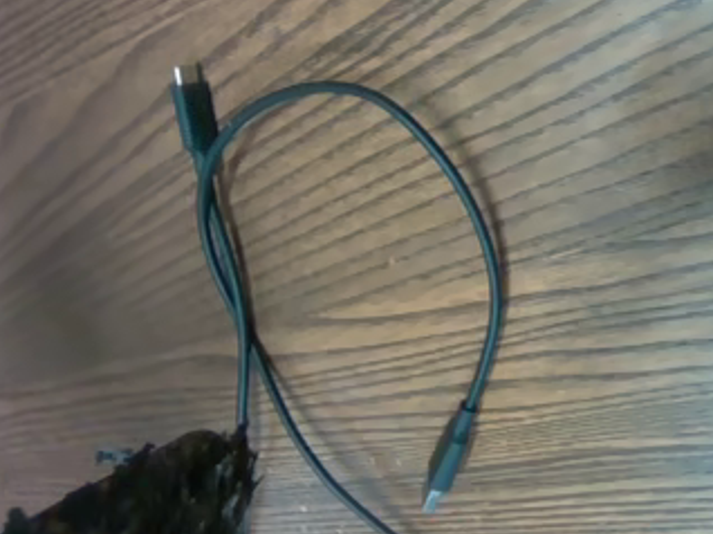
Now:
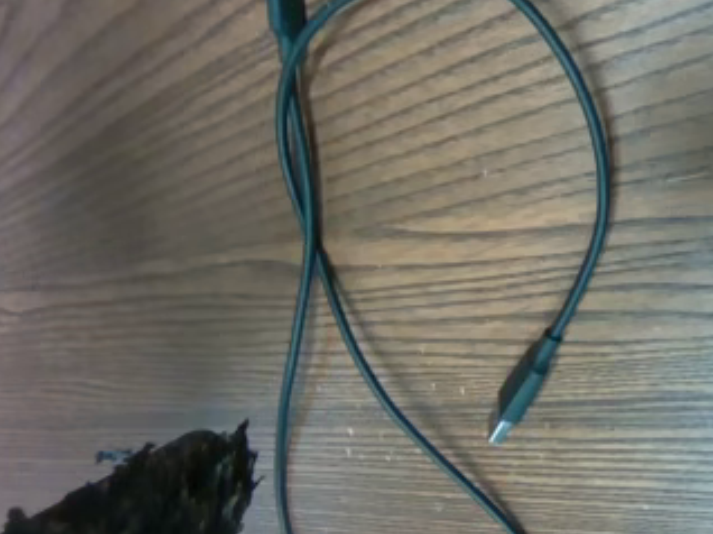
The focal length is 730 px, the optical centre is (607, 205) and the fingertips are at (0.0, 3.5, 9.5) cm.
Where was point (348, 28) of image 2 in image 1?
[257, 138]
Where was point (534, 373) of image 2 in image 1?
[454, 443]
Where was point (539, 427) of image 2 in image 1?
[470, 491]
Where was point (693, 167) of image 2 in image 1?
[571, 243]
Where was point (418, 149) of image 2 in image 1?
[330, 243]
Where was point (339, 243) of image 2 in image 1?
[272, 334]
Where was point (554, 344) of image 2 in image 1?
[470, 414]
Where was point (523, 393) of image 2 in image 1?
[448, 462]
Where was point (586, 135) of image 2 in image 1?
[470, 223]
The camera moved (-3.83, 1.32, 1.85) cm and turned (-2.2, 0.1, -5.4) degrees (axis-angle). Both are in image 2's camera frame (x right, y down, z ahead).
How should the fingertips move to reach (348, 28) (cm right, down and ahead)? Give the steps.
Same point in image 1: (257, 138)
Lens distortion: small
Without the rotation = (257, 138) rotated by (2.2, -0.1, 5.4) degrees = (263, 77)
Disparity in x = 263 - 348 = -85 px
Pixels from centre = 263 - 607 = -344 px
Depth = (focal length * move right - pixels from centre * move ahead) / disparity = (730 * (-3.83) - (-344) * 1.85) / (-85) = (-2795.9 - (-636.4)) / (-85) = -2159.5 / (-85) = 25.4 cm
Right of the camera = (x - centre x) * depth / focal length = (348 - 607) * 25.4 / 730 = -9.0 cm
Down from the camera = (y - centre y) * depth / focal length = (28 - 205) * 25.4 / 730 = -6.2 cm
From the fingertips = (right, down, depth) - fingertips = (-9.0, -6.2, 25.4) - (0.0, 3.5, 9.5) = (-9.0, -9.7, 15.9) cm
Between the fingers? no
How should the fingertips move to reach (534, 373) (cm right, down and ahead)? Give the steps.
Same point in image 1: (454, 443)
Lens distortion: small
Without the rotation = (454, 443) rotated by (2.2, -0.1, 5.4) degrees = (434, 397)
Disparity in x = 434 - 534 = -100 px
Pixels from centre = 434 - 607 = -173 px
Depth = (focal length * move right - pixels from centre * move ahead) / disparity = (730 * (-3.83) - (-173) * 1.85) / (-100) = (-2795.9 - (-320.05)) / (-100) = -2475.85 / (-100) = 24.8 cm
Right of the camera = (x - centre x) * depth / focal length = (534 - 607) * 24.8 / 730 = -2.5 cm
Down from the camera = (y - centre y) * depth / focal length = (373 - 205) * 24.8 / 730 = 5.7 cm
From the fingertips = (right, down, depth) - fingertips = (-2.5, 5.7, 24.8) - (0.0, 3.5, 9.5) = (-2.5, 2.2, 15.3) cm
Between the fingers? no
